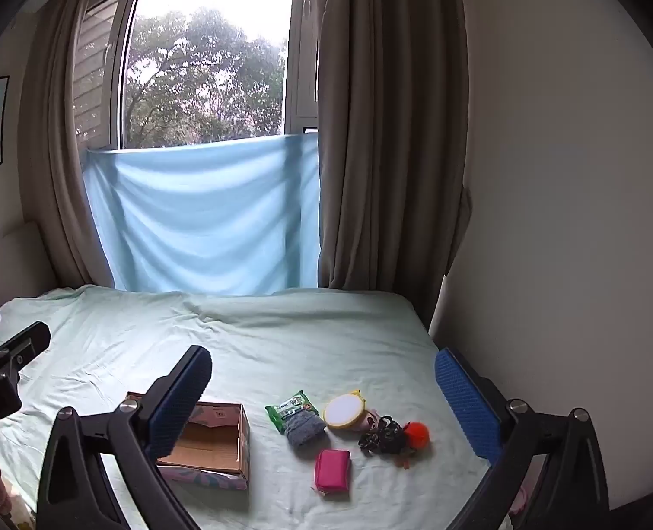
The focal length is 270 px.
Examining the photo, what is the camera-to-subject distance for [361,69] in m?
0.680

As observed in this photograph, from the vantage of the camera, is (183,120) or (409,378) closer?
(409,378)

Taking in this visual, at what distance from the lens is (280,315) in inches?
34.48

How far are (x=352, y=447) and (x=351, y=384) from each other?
0.194 meters

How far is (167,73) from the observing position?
0.797 m

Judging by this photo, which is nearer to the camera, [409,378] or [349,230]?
[409,378]

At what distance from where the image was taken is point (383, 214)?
0.976 m

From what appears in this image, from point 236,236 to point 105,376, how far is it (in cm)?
80.3

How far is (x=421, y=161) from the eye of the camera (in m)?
0.887

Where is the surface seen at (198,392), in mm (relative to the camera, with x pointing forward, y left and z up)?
(89, 52, -51)

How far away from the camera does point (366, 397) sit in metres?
0.624

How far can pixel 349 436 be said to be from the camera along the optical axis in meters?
0.524

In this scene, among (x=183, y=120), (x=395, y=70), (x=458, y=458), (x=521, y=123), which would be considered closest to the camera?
(x=458, y=458)

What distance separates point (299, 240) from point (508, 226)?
849mm

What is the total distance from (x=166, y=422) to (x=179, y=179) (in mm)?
1179

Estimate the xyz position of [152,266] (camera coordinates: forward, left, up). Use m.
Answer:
(1.142, 0.885, -0.002)

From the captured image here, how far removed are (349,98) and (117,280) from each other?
1.444 m

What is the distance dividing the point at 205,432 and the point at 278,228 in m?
0.860

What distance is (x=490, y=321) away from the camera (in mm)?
742

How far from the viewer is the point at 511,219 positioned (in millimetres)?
641

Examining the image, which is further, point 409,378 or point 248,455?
point 409,378

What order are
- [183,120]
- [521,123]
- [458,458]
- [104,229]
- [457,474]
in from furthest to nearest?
[104,229] > [183,120] > [521,123] > [458,458] > [457,474]

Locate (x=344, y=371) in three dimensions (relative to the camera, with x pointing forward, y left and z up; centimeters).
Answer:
(70.9, -5.1, -30.1)
